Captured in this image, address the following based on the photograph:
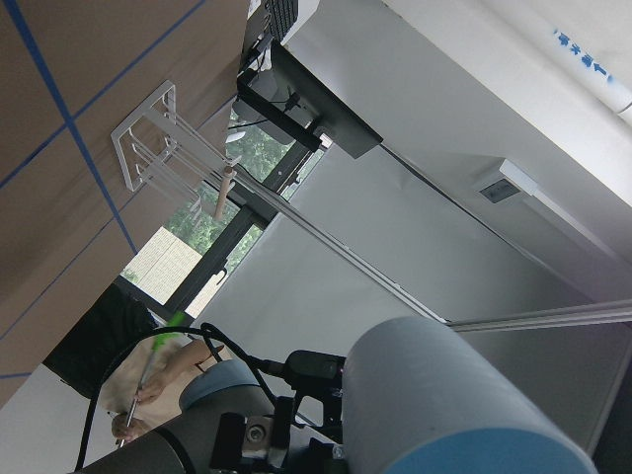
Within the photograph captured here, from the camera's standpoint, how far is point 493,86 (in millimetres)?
2255

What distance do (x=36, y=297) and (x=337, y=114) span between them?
72.3 centimetres

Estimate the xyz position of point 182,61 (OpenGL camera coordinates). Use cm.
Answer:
(-21.5, 28.5, -73.4)

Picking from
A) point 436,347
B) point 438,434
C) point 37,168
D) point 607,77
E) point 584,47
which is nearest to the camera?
point 438,434

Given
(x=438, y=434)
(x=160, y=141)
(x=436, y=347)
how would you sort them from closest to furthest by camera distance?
(x=438, y=434)
(x=436, y=347)
(x=160, y=141)

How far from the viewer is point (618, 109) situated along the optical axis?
7.505ft

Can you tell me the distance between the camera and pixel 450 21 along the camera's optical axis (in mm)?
2257

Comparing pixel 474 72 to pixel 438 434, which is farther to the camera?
pixel 474 72

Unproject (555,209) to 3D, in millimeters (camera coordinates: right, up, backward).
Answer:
(1361, 170, -2612)

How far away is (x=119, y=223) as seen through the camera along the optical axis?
0.99 m

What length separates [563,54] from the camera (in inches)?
88.67

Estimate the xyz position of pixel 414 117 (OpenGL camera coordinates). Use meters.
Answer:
(0.577, 0.725, -2.713)

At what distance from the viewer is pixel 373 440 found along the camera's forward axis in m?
0.16

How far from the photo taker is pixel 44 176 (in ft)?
1.97

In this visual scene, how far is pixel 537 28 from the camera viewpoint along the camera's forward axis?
223.8 cm

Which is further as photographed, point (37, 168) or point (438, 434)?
point (37, 168)

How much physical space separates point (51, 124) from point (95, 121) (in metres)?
0.09

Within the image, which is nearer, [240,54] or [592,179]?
[240,54]

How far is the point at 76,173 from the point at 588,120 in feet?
8.05

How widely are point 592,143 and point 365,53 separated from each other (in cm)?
126.6

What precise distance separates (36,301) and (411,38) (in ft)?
6.73

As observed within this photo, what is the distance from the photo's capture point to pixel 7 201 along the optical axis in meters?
0.56

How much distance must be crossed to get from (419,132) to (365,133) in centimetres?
189.8
